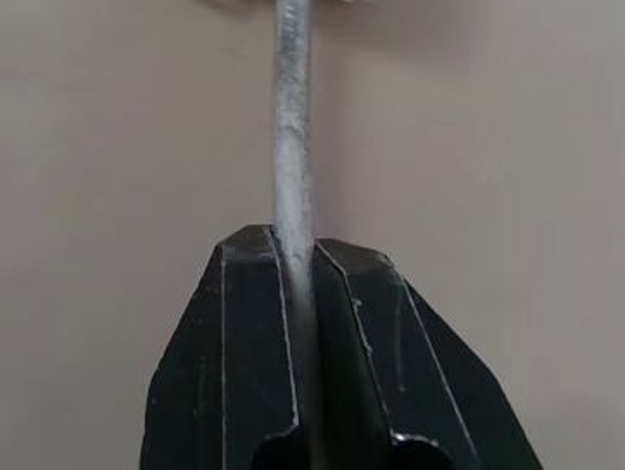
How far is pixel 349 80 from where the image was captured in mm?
146

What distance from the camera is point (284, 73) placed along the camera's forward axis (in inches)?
4.15

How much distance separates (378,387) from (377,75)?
0.097m

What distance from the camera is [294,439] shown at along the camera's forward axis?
6.2 cm

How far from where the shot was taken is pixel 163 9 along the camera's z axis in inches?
5.56

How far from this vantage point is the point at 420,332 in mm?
72

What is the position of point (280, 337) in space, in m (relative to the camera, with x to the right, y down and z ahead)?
(-0.003, 0.010, 0.069)

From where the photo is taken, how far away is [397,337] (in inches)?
2.79

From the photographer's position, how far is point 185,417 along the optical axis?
2.46 inches

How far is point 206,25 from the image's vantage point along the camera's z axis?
14.3 cm

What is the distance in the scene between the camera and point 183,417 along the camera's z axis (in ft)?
0.205

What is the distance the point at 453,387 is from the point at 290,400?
1.6 cm

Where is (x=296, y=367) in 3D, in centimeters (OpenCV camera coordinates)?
(-0.2, 1.3, 6.7)

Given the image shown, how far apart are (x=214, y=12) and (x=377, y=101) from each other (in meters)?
0.040

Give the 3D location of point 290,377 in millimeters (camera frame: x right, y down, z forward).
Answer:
(-2, 13, 66)

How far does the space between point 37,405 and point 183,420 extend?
44mm
